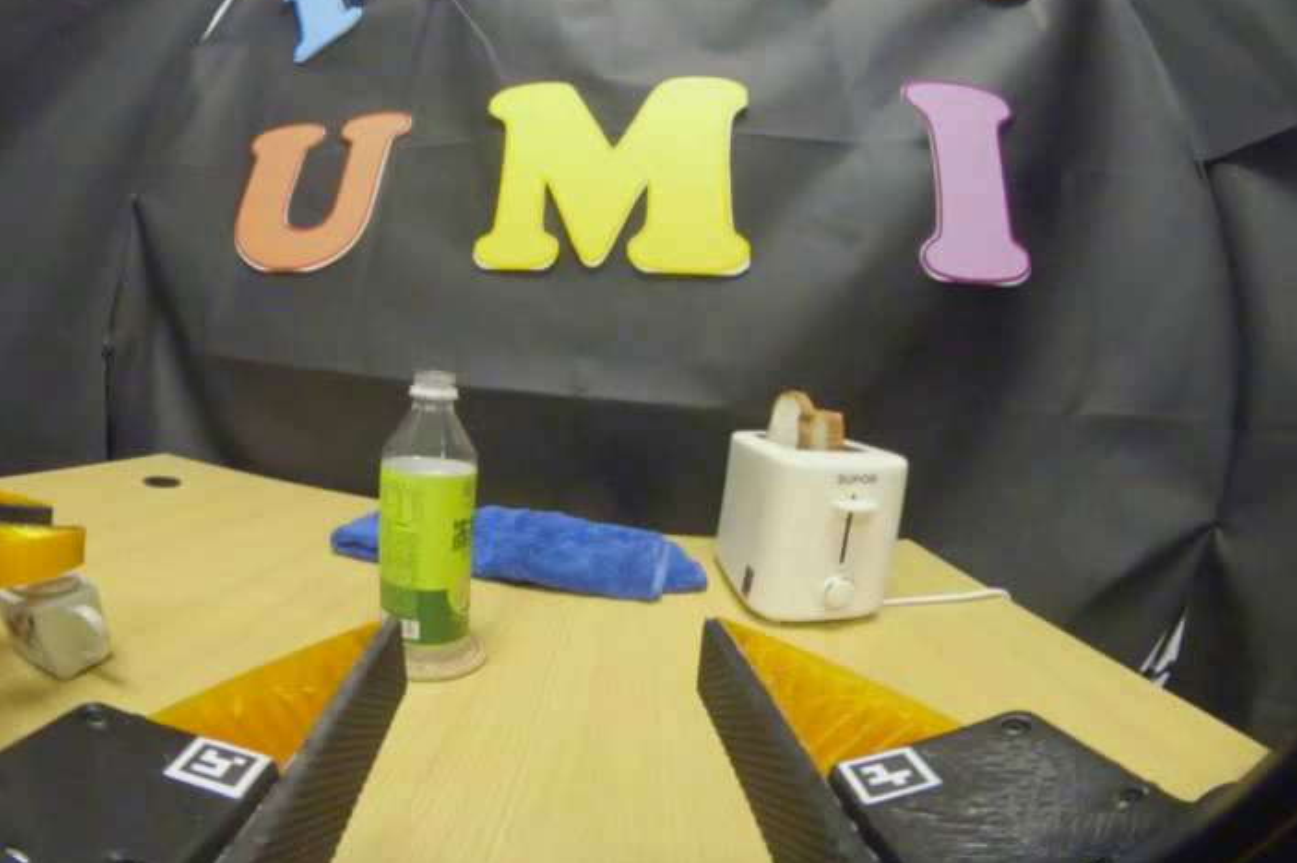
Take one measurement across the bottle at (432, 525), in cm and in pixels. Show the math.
Physical size ≈ 5.9 cm
Edge pixels: (379, 527), (474, 525)
Size in the image = sqrt((474 - 379)^2 + (527 - 525)^2) = 95 px
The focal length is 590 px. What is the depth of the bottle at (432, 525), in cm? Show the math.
Distance = focal length * physical size / size in the image = 590 * 5.9 / 95 = 36.6 cm
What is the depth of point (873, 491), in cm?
41.3
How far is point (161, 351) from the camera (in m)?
0.958
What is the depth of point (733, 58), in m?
0.709
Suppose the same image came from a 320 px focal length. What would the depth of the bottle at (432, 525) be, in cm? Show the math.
Distance = focal length * physical size / size in the image = 320 * 5.9 / 95 = 19.9 cm
